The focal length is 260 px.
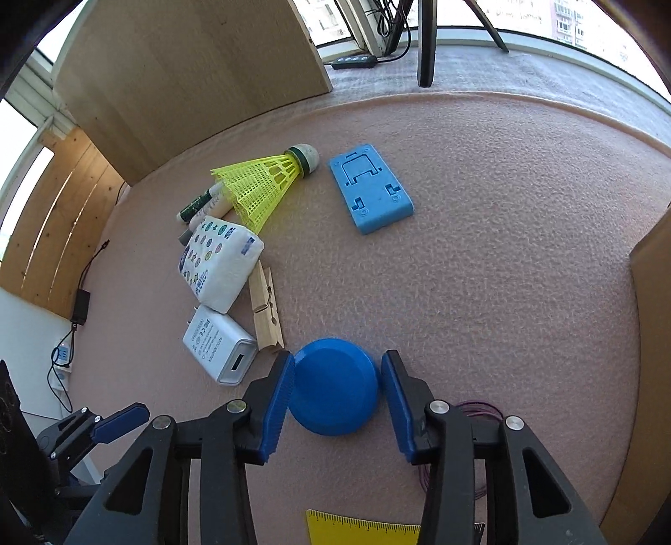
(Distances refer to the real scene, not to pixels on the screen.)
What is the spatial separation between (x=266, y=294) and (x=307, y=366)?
0.057 m

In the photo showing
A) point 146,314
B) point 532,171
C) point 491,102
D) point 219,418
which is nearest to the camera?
point 219,418

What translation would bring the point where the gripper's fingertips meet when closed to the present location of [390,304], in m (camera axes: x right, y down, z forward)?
(0.027, -0.029, 0.006)

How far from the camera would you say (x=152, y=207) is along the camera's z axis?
32.0 centimetres

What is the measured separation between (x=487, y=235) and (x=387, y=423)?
114 millimetres

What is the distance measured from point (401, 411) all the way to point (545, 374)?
82mm

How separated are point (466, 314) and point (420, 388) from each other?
0.168 ft

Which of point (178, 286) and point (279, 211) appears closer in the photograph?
point (279, 211)

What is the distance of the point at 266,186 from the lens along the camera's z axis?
160 mm

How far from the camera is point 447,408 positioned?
7.4 centimetres

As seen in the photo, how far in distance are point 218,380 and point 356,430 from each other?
8.3 centimetres

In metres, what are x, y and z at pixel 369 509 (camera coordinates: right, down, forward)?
(0.017, 0.115, 0.099)

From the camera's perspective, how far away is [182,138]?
32.5cm

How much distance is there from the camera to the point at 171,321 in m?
0.201

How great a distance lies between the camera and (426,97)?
17.9cm

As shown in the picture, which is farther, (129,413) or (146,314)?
(146,314)

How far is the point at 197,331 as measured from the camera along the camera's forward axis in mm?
151

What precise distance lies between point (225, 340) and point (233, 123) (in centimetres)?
32.8

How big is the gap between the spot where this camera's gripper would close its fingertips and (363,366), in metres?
0.019

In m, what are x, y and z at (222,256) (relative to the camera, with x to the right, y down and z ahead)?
(-0.068, -0.021, 0.142)

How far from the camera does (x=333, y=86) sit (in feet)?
0.811

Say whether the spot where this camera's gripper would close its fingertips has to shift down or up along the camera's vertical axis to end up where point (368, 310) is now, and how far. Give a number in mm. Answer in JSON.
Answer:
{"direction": "up", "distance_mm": 26}

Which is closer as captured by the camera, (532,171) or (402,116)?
(532,171)

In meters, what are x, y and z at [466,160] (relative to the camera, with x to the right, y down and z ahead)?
(0.090, -0.090, 0.146)

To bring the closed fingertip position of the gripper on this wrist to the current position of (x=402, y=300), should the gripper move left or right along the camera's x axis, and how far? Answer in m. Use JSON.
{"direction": "right", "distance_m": 0.033}

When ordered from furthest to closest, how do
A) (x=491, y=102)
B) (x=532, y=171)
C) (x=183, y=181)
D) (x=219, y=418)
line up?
(x=183, y=181) > (x=491, y=102) > (x=532, y=171) > (x=219, y=418)

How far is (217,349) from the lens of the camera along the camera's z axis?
5.50 inches
